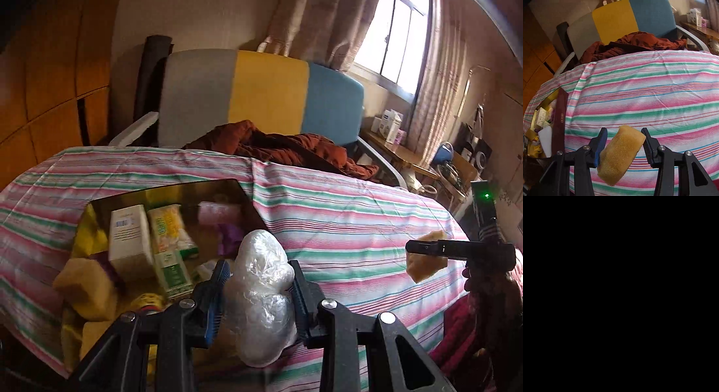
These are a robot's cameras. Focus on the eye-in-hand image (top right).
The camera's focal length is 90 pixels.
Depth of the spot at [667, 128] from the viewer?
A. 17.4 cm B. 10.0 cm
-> A
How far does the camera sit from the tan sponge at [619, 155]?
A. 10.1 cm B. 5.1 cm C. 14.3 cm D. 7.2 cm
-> D
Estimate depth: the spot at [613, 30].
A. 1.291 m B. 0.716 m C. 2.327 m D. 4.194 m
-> B
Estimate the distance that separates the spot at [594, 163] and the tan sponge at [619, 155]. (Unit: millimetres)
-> 24 mm
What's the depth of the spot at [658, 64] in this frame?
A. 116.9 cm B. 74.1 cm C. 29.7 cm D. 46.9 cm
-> C
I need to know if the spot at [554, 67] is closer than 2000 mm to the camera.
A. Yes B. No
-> A
